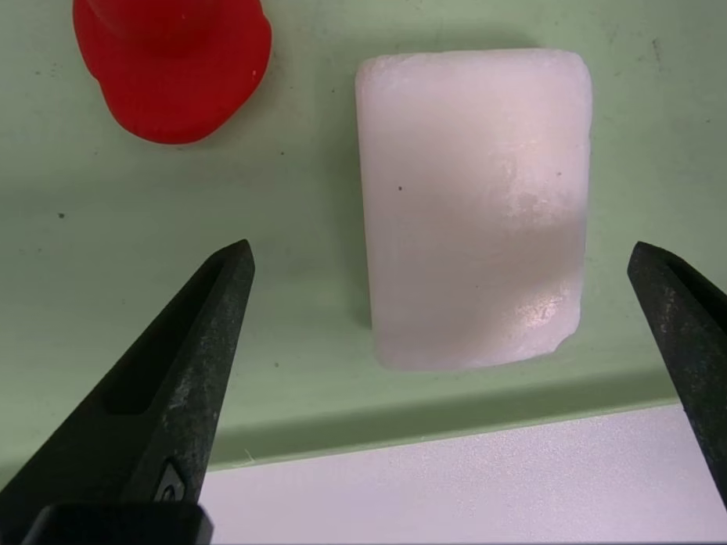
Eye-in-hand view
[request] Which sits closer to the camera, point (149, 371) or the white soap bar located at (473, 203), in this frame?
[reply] point (149, 371)
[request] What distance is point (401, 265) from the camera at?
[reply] 13.2 cm
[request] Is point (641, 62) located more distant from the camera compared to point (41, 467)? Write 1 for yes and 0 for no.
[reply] 1
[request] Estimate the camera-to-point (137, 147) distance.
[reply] 15.0 cm
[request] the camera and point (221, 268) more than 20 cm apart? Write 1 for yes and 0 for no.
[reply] 0
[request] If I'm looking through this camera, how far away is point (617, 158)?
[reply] 15.2 cm
